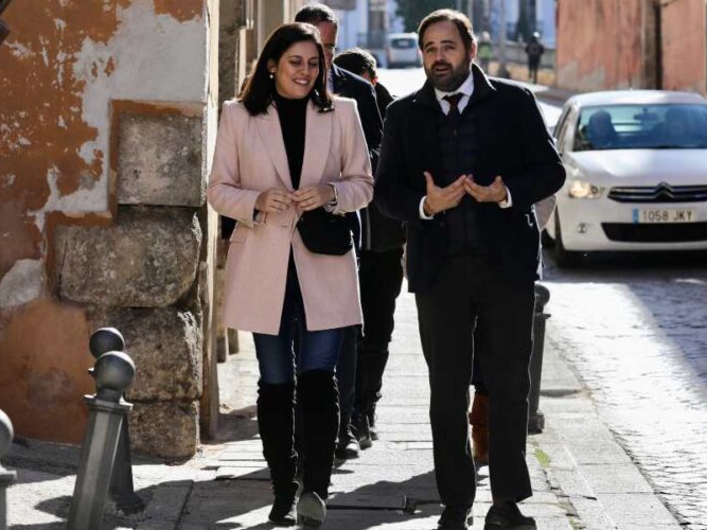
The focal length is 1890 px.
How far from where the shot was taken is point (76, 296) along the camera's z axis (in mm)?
7385

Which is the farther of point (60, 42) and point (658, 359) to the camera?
point (658, 359)

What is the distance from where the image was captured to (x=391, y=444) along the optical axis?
26.1ft

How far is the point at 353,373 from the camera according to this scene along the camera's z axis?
7474 millimetres

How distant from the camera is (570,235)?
48.5ft

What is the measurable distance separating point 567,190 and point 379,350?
7202mm

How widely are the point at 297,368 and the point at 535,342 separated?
1.93m

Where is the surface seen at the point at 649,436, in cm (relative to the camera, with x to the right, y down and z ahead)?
(132, 76, 842)

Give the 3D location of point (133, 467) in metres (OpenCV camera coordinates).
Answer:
(-0.83, 0.77, 7.17)

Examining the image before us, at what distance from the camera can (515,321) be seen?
247 inches

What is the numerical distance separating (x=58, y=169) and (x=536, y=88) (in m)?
48.9

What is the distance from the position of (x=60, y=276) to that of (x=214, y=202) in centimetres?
126

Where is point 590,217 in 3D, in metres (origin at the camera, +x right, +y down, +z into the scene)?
(1.84, -0.37, 14.66)

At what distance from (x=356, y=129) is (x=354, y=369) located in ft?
4.06

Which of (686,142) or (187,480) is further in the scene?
(686,142)

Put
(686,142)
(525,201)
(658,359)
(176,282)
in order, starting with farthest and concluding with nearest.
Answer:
(686,142), (658,359), (176,282), (525,201)

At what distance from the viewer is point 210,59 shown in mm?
7932

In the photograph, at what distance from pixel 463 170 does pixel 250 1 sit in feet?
13.8

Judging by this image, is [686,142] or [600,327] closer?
[600,327]

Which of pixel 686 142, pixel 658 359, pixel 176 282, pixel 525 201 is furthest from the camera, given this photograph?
pixel 686 142

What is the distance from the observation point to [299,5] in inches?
748

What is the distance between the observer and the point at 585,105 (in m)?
16.5

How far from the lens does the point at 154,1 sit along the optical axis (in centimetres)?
738
